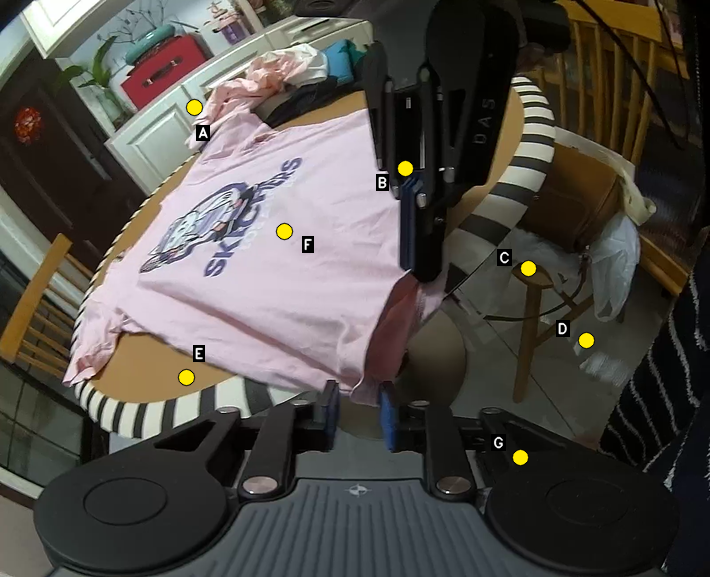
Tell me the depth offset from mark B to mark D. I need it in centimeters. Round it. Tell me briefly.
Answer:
The gap is 66 cm.
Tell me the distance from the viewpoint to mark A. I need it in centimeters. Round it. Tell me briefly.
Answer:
That's 116 cm.
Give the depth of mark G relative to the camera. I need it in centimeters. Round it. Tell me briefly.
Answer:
About 6 cm from the camera.
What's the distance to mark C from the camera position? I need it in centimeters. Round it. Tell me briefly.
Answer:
About 58 cm.
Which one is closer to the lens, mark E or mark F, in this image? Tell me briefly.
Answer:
Mark E, I think.
